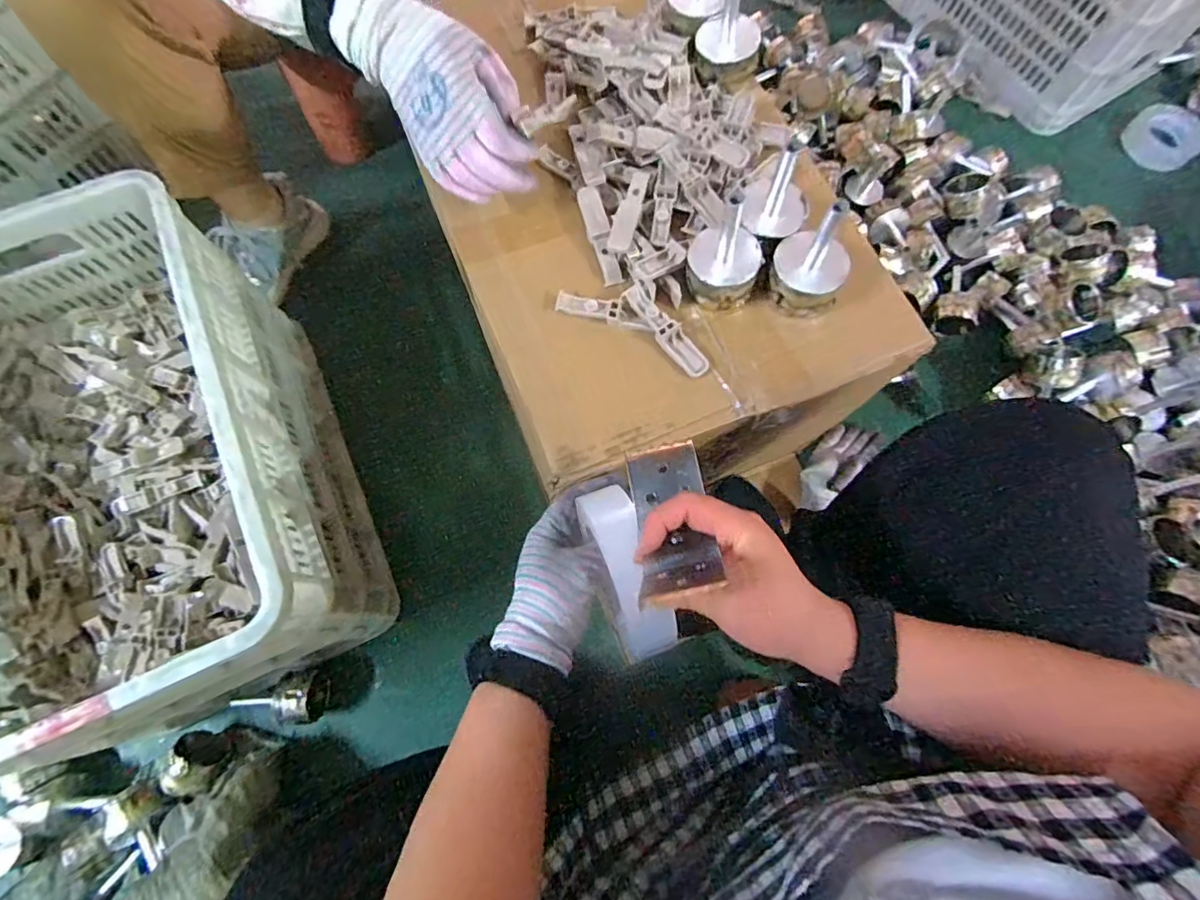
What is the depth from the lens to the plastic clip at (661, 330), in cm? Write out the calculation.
Edge pixels: (631, 286), (702, 377)
Physical size across the view: about 10.1 cm
Apparent size = sqrt((702 - 631)^2 + (377 - 286)^2) = 115 px
Focal length: about 540 px
Depth = focal length * physical size / apparent size = 540 * 10.1 / 115 = 47.4 cm
